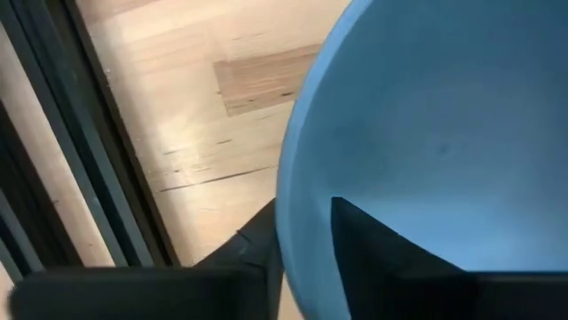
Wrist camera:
Of the surface at (x=42, y=245) and the surface at (x=470, y=106), nearest the camera position is the surface at (x=470, y=106).
When the surface at (x=548, y=170) and the surface at (x=205, y=228) are compared by distance to the camera, the closer is the surface at (x=548, y=170).
The depth of the surface at (x=287, y=80) is 5.4 in.
The distance from the camera to the surface at (x=245, y=17) is 5.2 in.
